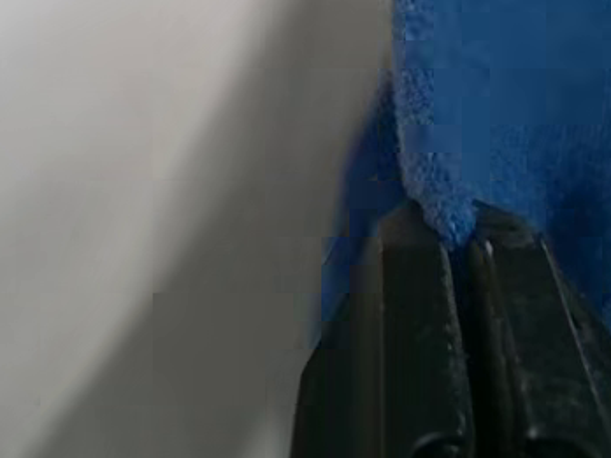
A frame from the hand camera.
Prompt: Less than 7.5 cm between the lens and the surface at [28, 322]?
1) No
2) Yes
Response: 1

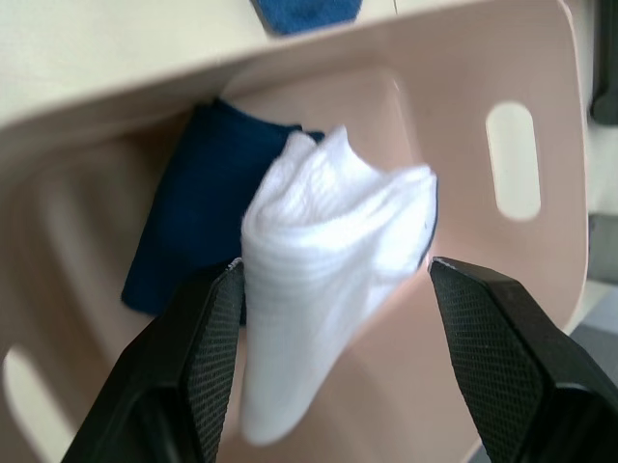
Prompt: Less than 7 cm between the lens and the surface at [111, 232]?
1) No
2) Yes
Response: 1

